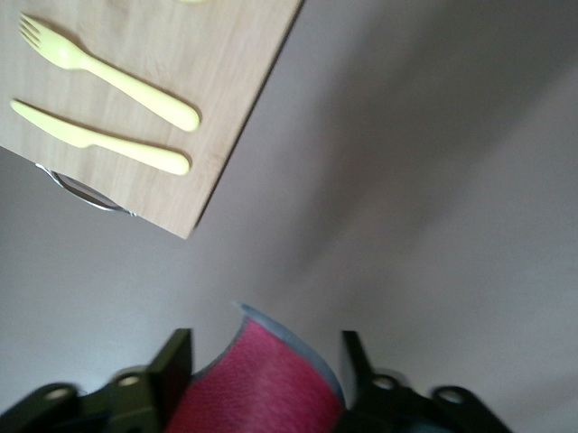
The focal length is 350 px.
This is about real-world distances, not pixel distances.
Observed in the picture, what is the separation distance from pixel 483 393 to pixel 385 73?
45.5 cm

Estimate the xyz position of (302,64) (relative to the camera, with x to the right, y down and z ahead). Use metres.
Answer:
(0.009, -0.124, 0.281)

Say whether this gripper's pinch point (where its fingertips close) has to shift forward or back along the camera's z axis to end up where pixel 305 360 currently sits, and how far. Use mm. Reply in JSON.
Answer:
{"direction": "back", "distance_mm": 30}

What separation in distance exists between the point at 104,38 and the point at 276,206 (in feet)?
0.677

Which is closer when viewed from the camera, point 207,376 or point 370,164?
point 207,376

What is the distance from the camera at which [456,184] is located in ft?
1.040

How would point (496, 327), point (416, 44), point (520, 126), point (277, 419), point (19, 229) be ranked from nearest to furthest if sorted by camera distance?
point (277, 419)
point (416, 44)
point (520, 126)
point (496, 327)
point (19, 229)

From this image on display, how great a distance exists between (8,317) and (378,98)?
638mm

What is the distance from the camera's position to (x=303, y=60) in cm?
27.9

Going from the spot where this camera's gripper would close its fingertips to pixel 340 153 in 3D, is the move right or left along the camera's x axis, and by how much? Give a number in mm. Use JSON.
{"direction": "right", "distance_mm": 55}

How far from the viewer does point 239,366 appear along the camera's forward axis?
0.131 m

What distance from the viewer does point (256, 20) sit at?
0.843 feet

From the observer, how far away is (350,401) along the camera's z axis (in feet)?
0.392

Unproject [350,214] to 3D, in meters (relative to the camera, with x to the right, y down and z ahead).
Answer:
(0.060, -0.004, 0.352)

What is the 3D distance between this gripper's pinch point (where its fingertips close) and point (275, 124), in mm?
207

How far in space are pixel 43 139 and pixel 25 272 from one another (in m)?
0.242

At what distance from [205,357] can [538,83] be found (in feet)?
1.722

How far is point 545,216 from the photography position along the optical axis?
1.055 ft

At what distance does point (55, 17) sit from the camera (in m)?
0.277

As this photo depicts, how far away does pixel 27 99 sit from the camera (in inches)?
12.61

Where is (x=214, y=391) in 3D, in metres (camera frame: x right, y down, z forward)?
(-0.028, 0.062, 0.124)

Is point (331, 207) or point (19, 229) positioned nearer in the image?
point (331, 207)

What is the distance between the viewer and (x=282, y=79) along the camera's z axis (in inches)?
11.41

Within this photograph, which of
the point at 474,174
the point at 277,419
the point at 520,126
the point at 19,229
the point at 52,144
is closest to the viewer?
the point at 277,419

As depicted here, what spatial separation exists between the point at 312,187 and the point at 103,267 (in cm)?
30.3

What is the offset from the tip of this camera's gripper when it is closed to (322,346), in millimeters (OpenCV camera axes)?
(54, 116, 311)

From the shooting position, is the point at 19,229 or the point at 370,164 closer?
the point at 370,164
